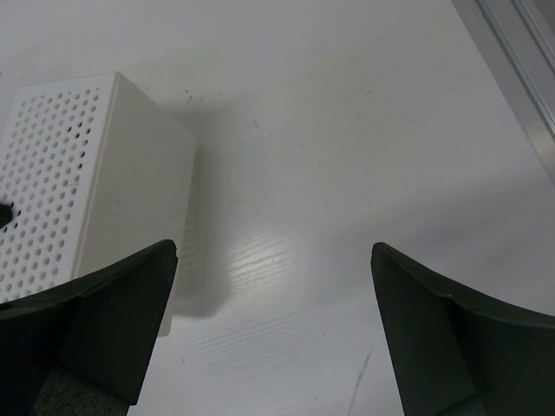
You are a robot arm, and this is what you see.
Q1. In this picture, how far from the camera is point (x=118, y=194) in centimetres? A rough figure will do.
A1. 25

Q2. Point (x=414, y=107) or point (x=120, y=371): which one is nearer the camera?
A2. point (x=120, y=371)

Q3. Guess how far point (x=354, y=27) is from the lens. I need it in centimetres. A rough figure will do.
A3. 36

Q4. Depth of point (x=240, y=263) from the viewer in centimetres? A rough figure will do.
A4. 35

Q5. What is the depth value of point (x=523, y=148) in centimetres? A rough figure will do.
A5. 32

